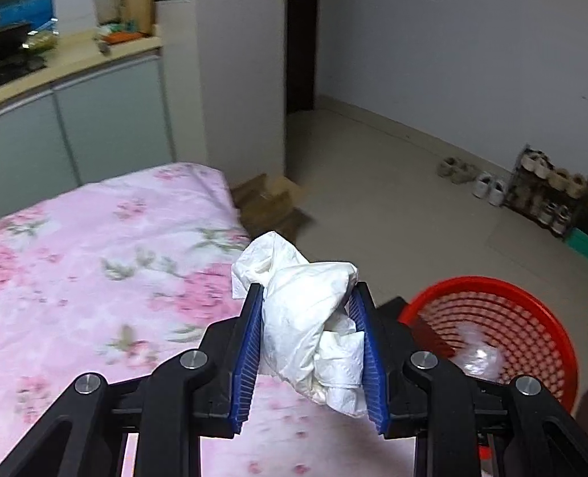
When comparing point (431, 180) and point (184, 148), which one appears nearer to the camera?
point (184, 148)

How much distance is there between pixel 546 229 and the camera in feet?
4.68

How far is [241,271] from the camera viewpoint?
0.428 ft

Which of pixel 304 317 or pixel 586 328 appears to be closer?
pixel 304 317

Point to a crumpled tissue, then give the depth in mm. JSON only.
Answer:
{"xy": [305, 315], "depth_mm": 99}

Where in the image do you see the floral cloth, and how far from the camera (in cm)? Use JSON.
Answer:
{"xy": [37, 287], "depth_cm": 31.2}

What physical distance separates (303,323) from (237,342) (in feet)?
0.07

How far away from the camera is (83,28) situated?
3.766 feet

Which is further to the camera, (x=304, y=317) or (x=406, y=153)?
(x=406, y=153)

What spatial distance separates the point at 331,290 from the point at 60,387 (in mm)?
277

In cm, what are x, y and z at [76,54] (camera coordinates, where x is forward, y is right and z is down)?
(91.5, -76.1, -61.3)

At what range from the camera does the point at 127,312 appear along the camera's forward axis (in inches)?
11.85

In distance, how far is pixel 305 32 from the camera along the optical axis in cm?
207.5

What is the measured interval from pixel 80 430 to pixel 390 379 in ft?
0.23

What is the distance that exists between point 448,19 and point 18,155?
2045 millimetres

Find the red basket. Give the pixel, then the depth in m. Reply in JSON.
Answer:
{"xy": [533, 304], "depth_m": 0.324}

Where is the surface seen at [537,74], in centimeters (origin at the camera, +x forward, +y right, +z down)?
(129.2, 120.8, -78.9)

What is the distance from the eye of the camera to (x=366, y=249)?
4.464ft

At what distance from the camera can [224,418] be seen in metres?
0.07

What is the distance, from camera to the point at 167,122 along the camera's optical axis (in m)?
1.18
